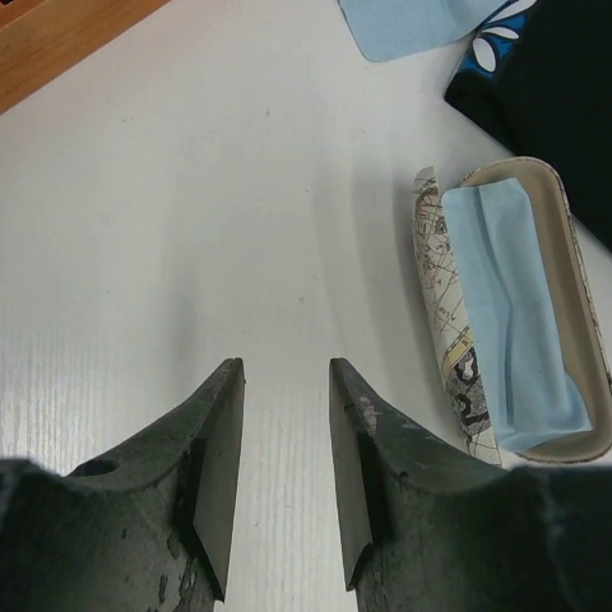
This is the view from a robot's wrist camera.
> Should the TCP slide left or right to align with the black cloth seen at (585, 94)?
right
> How far forward is the blue cloth seen at (534, 402), measured from the fingertips along where the gripper points? Report lengths in cm.
4.1 cm
> How far is the black cloth seen at (585, 94) in front of your fingers, counting only the direction they point? Report lengths in cm.
20.5 cm
> Test item: indicate whether the blue cloth seen at (534, 402) is located left or right of the gripper.
right
